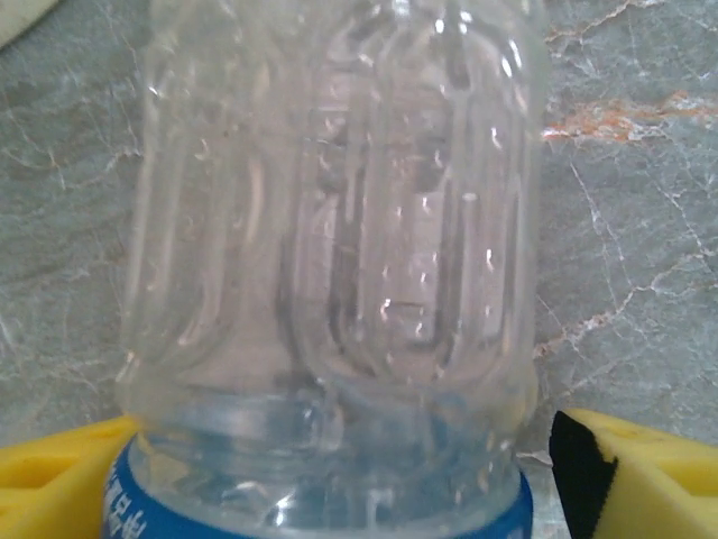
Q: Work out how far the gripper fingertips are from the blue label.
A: 1.8 inches away.
